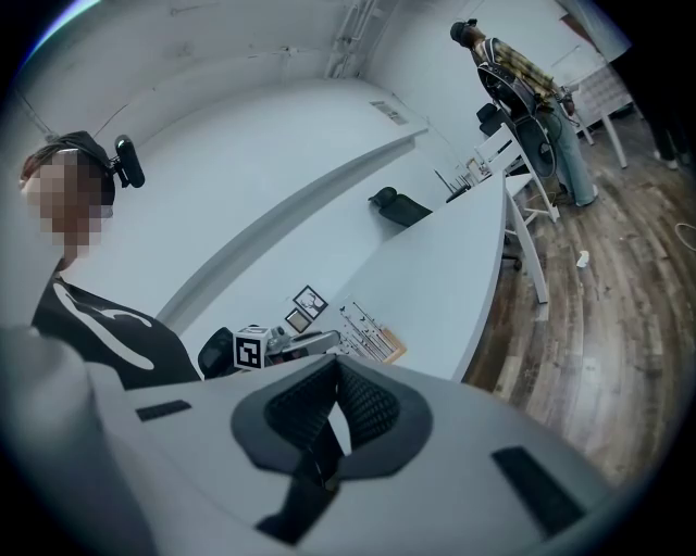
Query: Can you tell if pixel 313,350 is closer to the camera than pixel 193,275? Answer in JSON.
Result: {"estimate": true}
Query: Is the card at 368,335 further back in the scene than pixel 342,223? Answer in JSON.
Result: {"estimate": false}
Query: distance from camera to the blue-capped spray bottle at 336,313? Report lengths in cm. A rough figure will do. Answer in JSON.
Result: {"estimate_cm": null}
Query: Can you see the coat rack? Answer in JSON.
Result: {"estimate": false}
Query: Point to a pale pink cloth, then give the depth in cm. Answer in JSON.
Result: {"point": null, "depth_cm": null}
Query: Using depth, how far is pixel 459,279 from pixel 216,294? Report lengths in cm. A rough figure will do. Answer in JSON.
Result: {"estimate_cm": 119}
